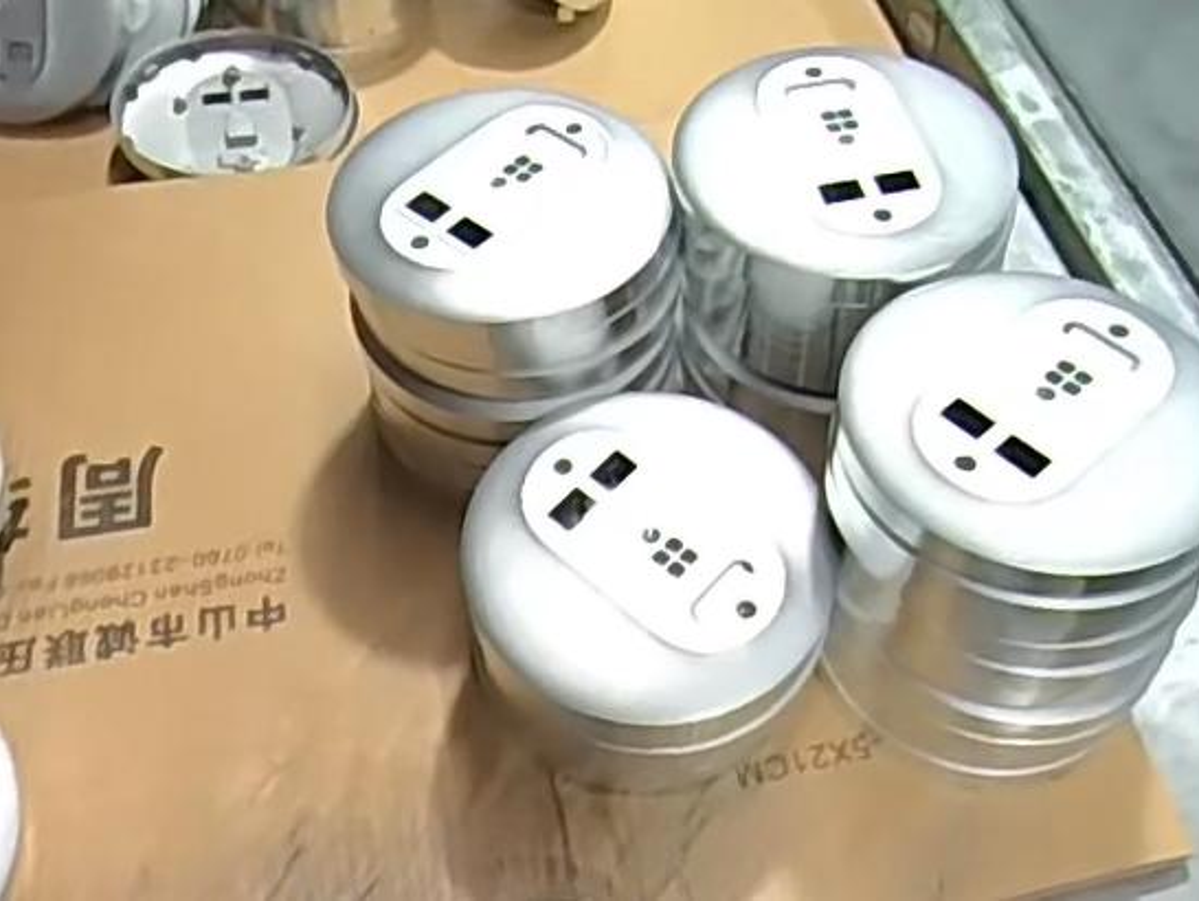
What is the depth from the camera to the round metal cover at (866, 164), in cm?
49.5
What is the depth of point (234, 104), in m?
0.739
